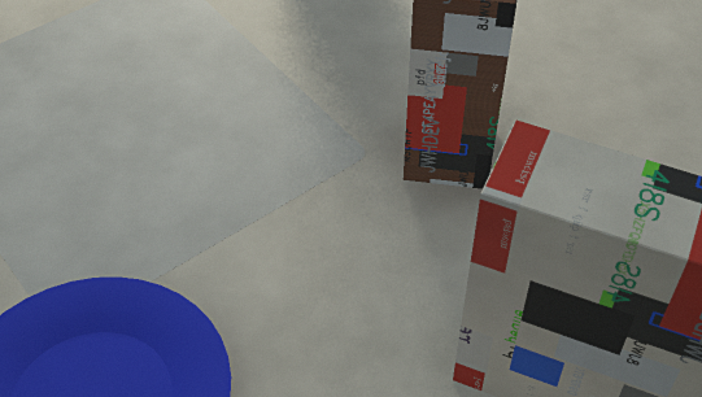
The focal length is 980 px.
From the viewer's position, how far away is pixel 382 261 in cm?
76.5

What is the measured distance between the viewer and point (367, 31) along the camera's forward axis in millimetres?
940

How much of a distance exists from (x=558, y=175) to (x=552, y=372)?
6.17 inches

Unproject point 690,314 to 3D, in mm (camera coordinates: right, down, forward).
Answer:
(189, 65, 538)

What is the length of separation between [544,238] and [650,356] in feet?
0.355

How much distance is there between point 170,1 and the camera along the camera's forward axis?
0.967m

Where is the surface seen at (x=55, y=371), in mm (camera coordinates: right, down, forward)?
(-207, 121, 700)

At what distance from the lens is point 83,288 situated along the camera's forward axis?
2.408 feet

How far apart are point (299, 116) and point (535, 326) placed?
1.117 feet

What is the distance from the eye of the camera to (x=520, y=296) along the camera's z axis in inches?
23.28

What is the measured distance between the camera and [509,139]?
56.4cm

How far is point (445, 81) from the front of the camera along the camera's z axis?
0.726m

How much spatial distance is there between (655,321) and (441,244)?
245mm

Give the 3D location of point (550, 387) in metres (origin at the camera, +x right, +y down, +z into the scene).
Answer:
(0.133, 0.126, 0.650)

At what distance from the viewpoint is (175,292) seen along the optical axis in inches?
28.74

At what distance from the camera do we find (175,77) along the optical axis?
35.39 inches
